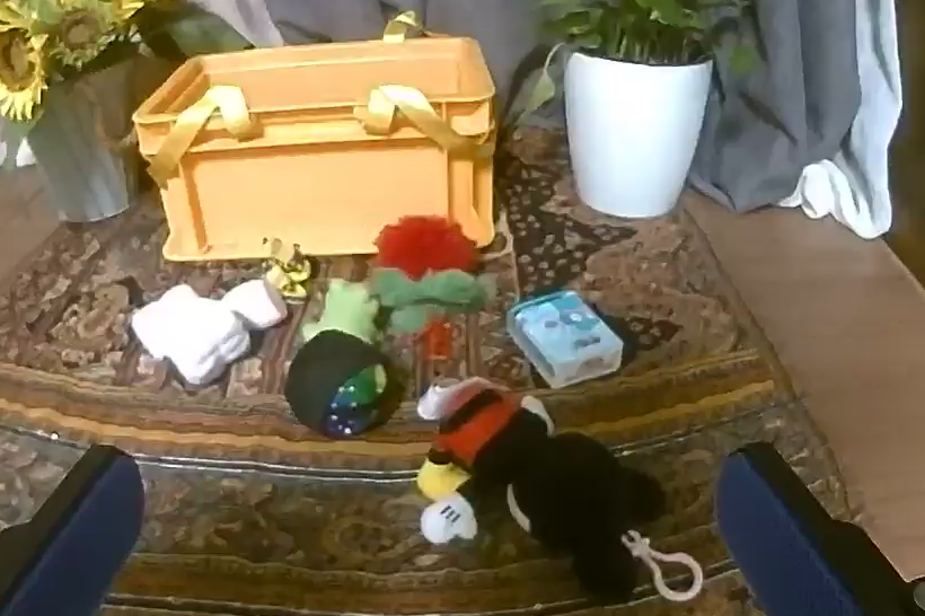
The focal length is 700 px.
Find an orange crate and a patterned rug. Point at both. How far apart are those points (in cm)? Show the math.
Orange crate: at (325, 158), depth ≈ 54.6 cm
Patterned rug: at (308, 553), depth ≈ 34.0 cm
Offset in the image plane ≈ 23.2 cm
Depth offset = 54.6 − 34.0 = 20.6 cm
Distance = √(offset in the image plane² + depth offset²) = √(23.2² + 20.6²) = 31.0 cm
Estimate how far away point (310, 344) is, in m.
0.40
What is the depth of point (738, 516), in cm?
9.4
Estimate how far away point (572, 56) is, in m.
0.59
